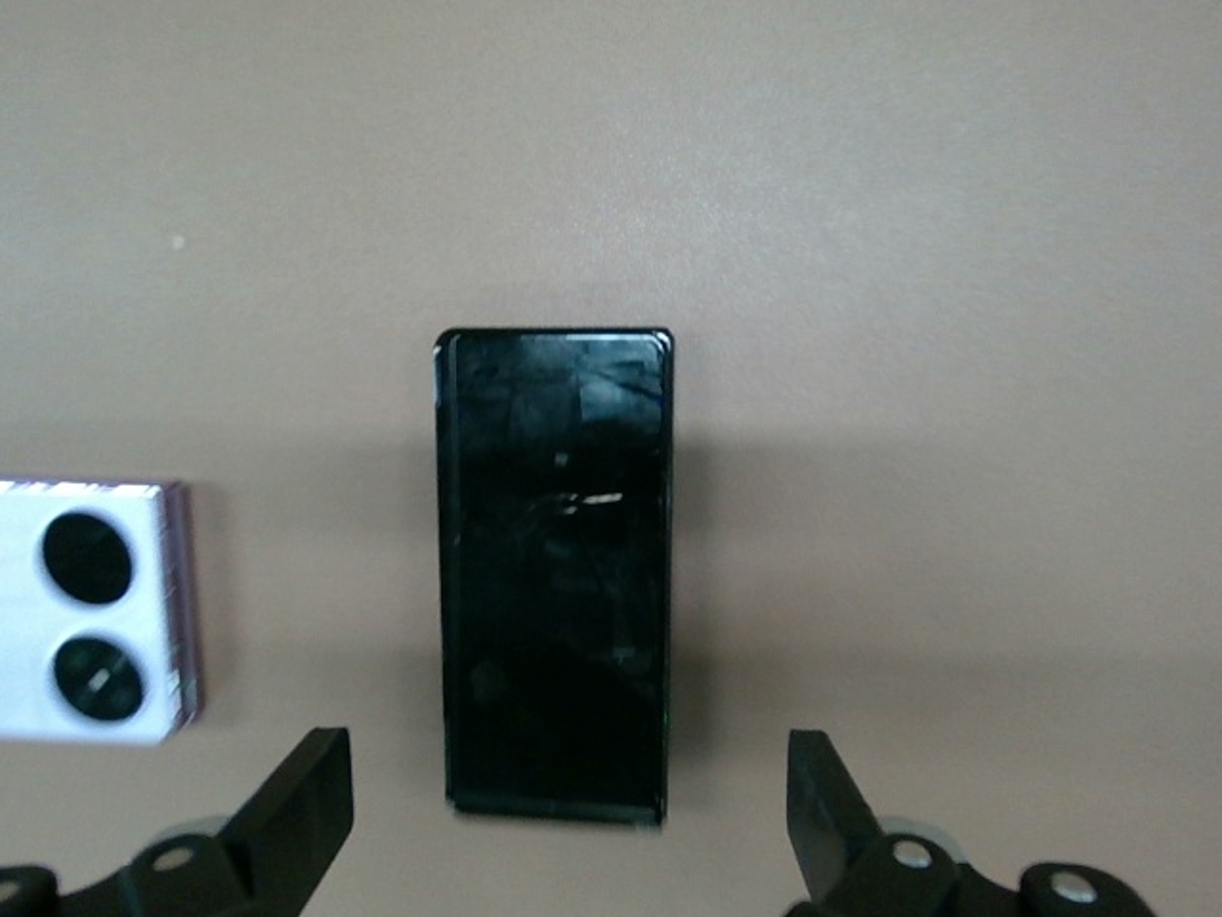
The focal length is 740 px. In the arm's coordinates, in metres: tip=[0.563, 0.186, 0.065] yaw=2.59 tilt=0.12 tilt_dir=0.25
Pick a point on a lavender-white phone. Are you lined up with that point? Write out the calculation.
Lavender-white phone: at (96, 606)
Going straight down, the gripper lands at: (597, 645)
Gap right in the image ≈ -0.159 m
Gap up in the image ≈ 0.009 m
Image right, in the arm's axes = (cos(yaw), sin(yaw)) = (cos(2.59), sin(2.59)) = (-0.852, 0.524)
Image up, in the arm's axes = (-sin(yaw), cos(yaw)) = (-0.524, -0.852)
Move = gap right × image right + gap up × image up = -0.159 × (-0.852, 0.524) + 0.009 × (-0.524, -0.852) = (0.131, -0.091) m
Goal = tip + move = (0.563, 0.186) + (0.131, -0.091) = (0.694, 0.095) m
Distance to move = √(0.131² + (-0.091)²) = 0.160 m
Lined up (within 0.02 m)? 0.160 ≥ 0.02, so no
